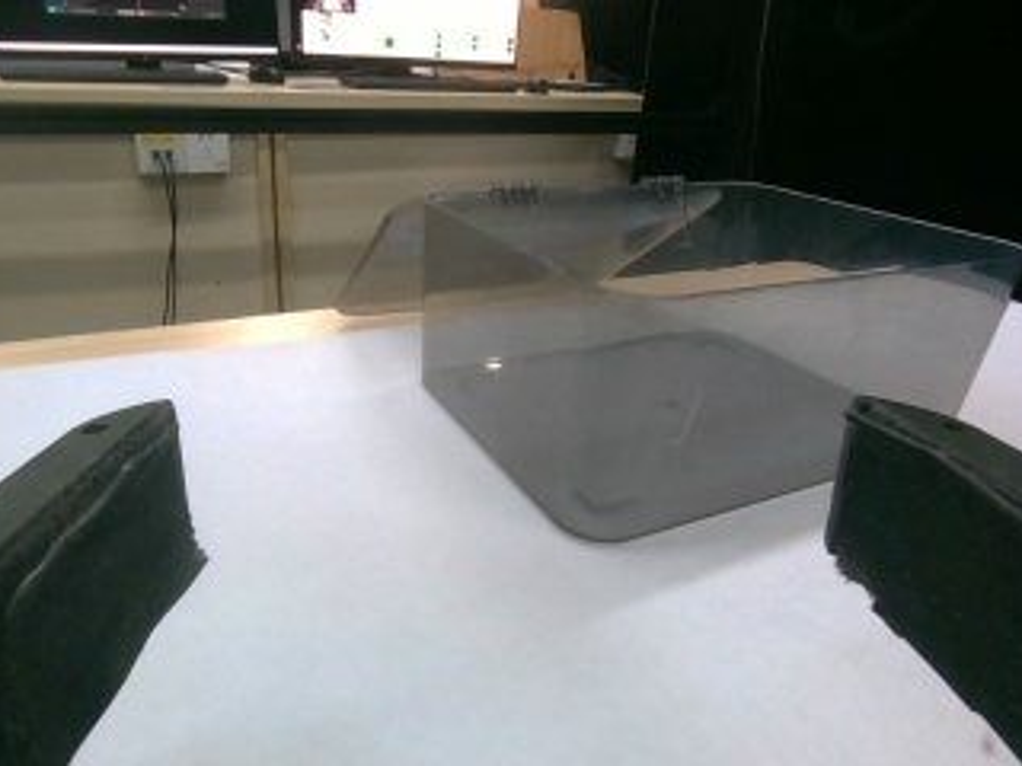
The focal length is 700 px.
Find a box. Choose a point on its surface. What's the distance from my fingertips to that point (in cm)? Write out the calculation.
Where the fingertips would meet: pixel (497, 429), depth ~ 11.4 cm
Box: pixel (701, 362), depth ~ 23.6 cm
Forward = object depth - fingertip depth = 23.6 - 11.4 = 12.2 cm
Right of the fingertips ~ 8.0 cm
Down from the fingertips ~ -1.5 cm
Distance = sqrt(forward**2 + right**2 + down**2) = sqrt(12.2**2 + 8.0**2 + (-1.5)**2) = 14.7 cm
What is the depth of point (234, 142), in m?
1.37
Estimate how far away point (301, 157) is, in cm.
146.2
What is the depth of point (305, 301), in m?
1.61
